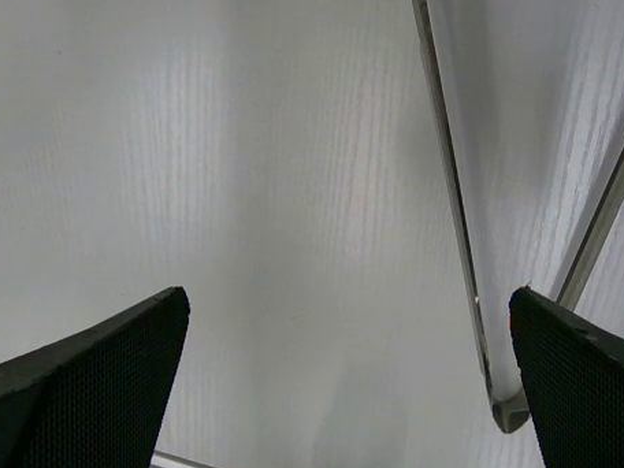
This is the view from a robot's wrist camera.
In the comparison between point [110, 465] and point [360, 453], the closer to the camera is point [110, 465].
In the comparison between point [494, 334] and point [330, 452], the closer to the camera is point [494, 334].
In the comparison between point [88, 368] and point [568, 62], the closer to the camera is point [88, 368].
In camera coordinates, point [225, 244] has a depth of 0.302 metres.
